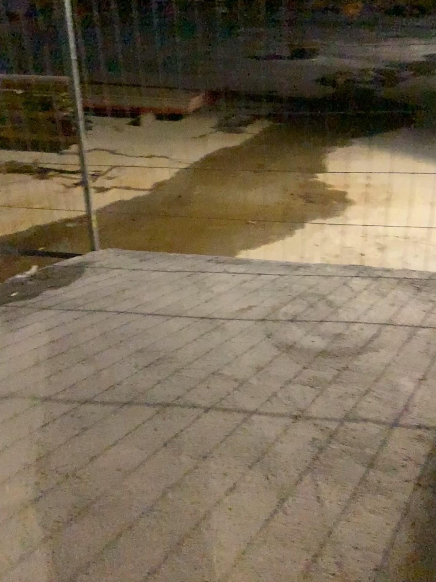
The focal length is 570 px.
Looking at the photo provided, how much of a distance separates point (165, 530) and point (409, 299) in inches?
61.5

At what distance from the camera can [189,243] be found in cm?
396

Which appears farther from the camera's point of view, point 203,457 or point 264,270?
point 264,270

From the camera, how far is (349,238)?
3811 mm

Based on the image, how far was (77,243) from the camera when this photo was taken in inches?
151

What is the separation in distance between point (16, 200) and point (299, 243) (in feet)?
5.98

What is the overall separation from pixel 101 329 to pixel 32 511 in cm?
101

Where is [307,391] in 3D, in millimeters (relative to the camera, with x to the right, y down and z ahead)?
(333, 371, 2124)

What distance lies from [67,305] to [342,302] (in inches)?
53.5

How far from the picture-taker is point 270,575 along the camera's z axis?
1.49 metres

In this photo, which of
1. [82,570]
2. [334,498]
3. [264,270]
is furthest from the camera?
[264,270]

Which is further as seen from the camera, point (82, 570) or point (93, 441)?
point (93, 441)

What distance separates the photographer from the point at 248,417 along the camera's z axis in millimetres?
2026

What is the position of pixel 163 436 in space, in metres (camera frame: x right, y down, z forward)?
(-0.19, 0.50, 1.98)

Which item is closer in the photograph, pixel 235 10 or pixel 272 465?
pixel 272 465

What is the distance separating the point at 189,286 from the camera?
2941 mm

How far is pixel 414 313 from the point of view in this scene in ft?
8.27

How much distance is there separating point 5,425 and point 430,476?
147 cm

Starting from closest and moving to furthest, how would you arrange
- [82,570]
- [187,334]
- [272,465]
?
[82,570] → [272,465] → [187,334]

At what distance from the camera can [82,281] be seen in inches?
122

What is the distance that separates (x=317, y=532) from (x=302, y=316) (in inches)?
45.5

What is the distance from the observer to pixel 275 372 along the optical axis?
7.36 feet

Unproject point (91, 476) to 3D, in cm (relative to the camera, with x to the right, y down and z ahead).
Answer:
(-41, 59, 184)
